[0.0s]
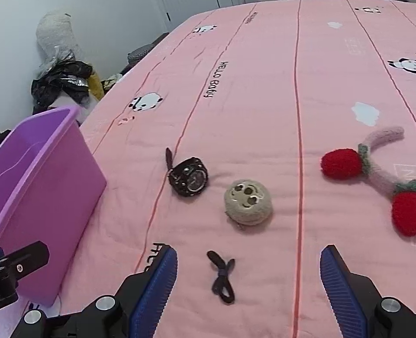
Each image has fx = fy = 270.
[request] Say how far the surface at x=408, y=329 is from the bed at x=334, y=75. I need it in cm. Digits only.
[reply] 66.0
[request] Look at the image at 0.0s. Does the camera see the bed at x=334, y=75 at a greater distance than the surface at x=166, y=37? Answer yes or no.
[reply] no
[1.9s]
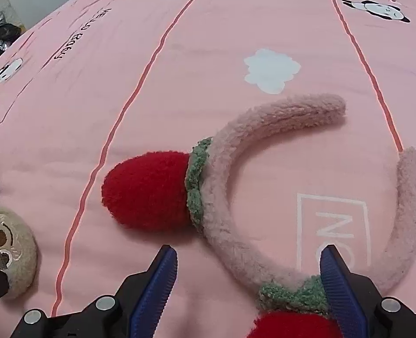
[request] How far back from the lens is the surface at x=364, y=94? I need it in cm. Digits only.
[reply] 21.3
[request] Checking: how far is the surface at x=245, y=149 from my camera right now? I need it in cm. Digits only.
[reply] 18.0
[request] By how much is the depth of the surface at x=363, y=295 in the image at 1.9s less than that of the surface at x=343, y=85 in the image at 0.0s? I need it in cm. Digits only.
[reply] 47.8
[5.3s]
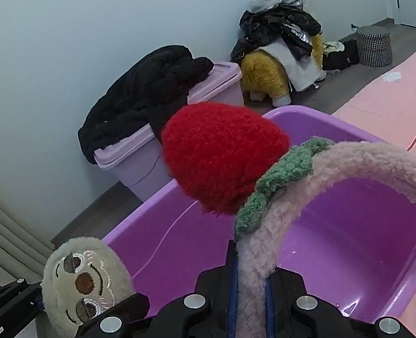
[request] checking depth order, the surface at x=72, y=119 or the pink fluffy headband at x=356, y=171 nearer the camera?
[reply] pink fluffy headband at x=356, y=171
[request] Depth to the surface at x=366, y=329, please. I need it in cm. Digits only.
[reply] 5.8
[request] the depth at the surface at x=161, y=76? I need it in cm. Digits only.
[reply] 94.4
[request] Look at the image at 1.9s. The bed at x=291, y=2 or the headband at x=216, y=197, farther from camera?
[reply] bed
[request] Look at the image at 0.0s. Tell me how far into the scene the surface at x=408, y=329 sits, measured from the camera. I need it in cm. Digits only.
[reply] 5.2
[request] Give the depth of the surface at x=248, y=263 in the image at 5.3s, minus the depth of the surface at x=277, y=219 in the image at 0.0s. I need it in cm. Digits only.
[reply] -28.2
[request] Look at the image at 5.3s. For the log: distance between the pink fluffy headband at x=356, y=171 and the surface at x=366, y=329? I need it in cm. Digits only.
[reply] 6.0
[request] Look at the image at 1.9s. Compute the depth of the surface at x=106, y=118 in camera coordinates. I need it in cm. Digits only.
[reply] 25.5
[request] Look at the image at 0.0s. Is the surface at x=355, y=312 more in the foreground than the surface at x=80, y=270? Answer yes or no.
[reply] yes
